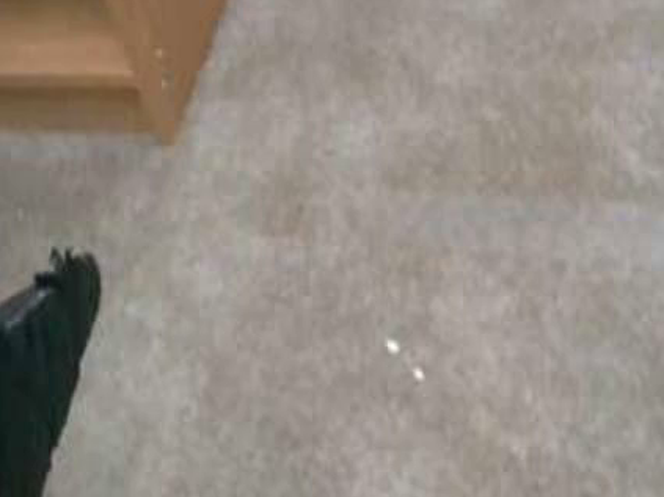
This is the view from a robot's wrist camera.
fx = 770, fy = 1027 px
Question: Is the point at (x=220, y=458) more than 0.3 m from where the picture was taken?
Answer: Yes.

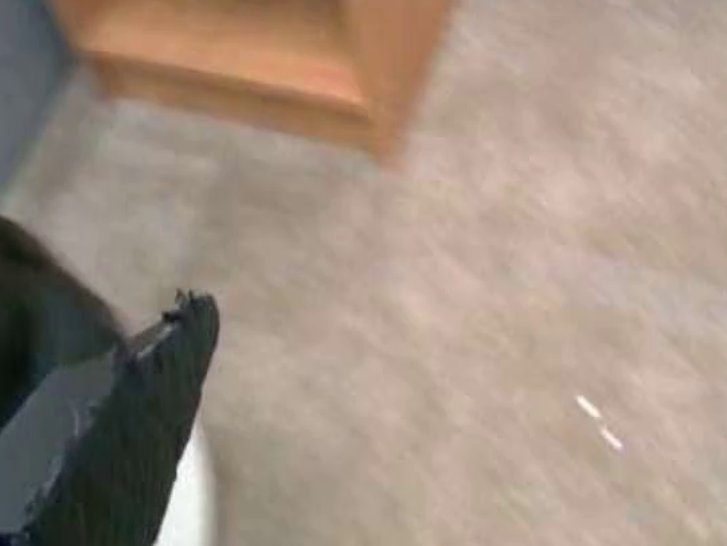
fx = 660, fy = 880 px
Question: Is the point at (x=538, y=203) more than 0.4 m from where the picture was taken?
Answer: Yes.

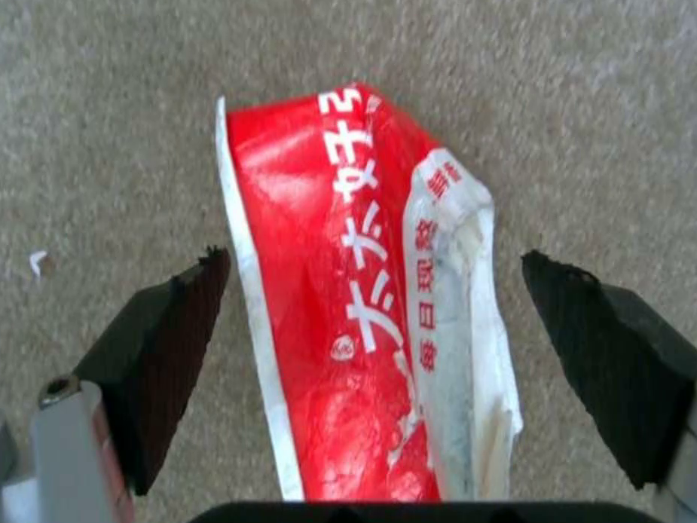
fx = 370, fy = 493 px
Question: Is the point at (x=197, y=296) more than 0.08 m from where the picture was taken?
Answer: Yes.

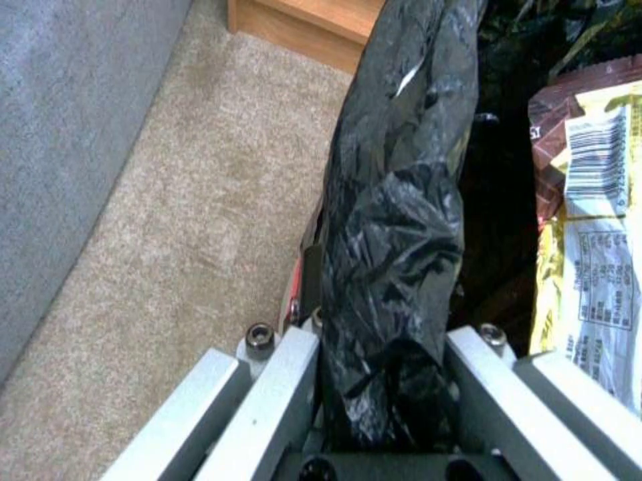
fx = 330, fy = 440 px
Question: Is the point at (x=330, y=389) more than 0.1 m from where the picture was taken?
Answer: No.

